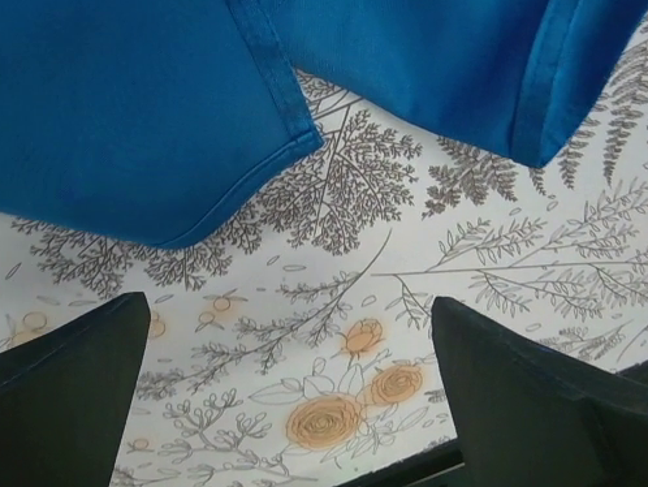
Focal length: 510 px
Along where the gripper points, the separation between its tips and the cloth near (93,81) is 0.041 meters.
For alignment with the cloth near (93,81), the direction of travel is left.
